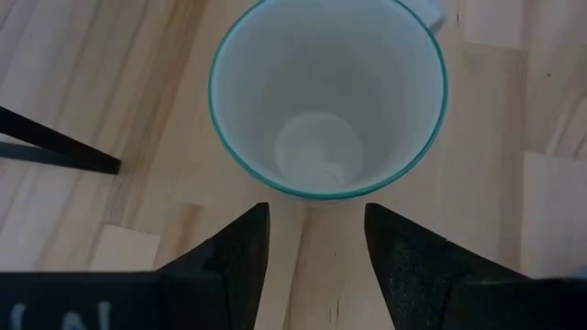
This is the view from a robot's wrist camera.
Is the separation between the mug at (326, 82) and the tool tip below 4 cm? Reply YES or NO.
NO
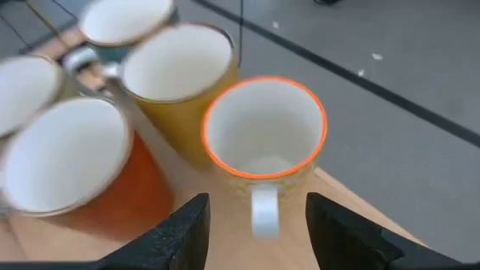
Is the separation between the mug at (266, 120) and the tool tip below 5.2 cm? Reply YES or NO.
NO
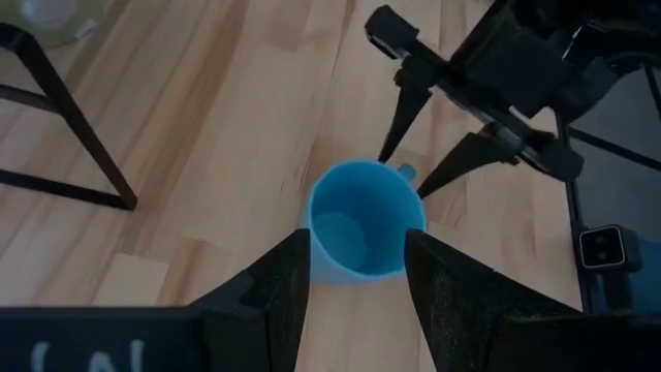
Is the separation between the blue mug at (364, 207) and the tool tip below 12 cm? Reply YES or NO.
NO
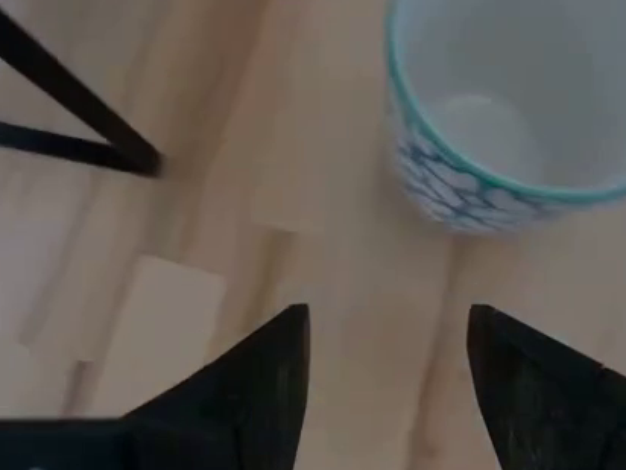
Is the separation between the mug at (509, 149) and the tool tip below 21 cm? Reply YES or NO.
YES
